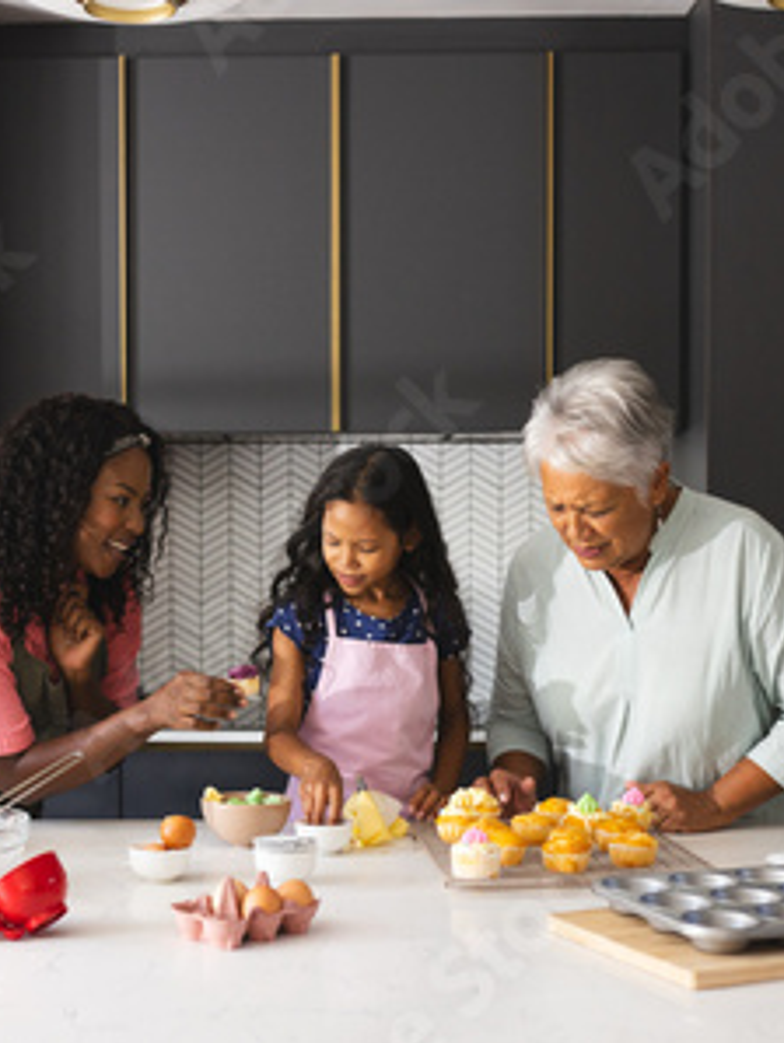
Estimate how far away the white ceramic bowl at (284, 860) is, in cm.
163.9
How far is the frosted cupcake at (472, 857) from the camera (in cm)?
167.5
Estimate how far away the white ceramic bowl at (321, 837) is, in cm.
185.6
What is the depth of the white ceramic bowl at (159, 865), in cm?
171.5
